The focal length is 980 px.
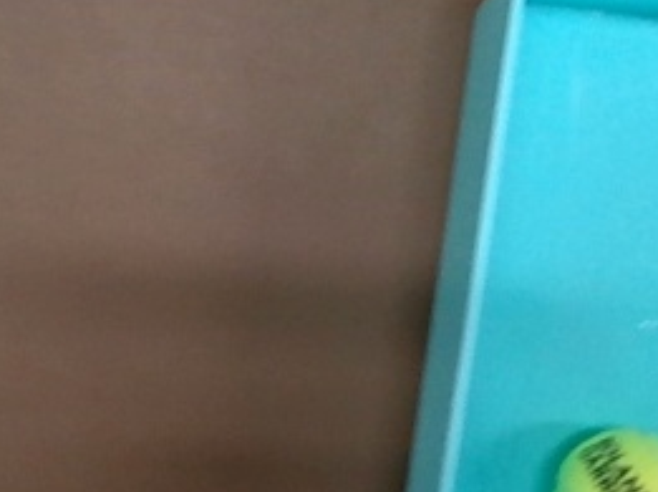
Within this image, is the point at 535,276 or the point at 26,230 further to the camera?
the point at 535,276

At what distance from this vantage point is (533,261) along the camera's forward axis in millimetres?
502

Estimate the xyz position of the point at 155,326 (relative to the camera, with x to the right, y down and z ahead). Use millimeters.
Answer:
(-87, 40, 483)

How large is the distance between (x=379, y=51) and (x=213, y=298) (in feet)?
0.466

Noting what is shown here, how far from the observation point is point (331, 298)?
492 mm

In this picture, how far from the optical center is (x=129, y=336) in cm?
48.2

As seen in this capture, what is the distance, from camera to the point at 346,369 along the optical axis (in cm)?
49.7

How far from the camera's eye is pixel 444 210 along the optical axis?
19.50 inches

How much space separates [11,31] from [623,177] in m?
0.303

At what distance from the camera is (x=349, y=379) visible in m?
0.498

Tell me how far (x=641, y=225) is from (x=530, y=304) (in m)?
0.066

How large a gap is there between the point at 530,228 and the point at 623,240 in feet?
0.157

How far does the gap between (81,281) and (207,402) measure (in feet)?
0.288

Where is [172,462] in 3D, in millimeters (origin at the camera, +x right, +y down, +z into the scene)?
(-81, 112, 491)

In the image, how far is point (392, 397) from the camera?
50.2 cm

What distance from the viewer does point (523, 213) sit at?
0.499 meters

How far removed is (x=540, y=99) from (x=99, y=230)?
0.222 meters

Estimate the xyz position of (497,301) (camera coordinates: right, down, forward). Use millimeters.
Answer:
(84, 29, 503)

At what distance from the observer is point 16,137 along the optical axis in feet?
1.530

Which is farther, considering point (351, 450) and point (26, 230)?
point (351, 450)

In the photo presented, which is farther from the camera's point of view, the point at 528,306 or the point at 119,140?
the point at 528,306
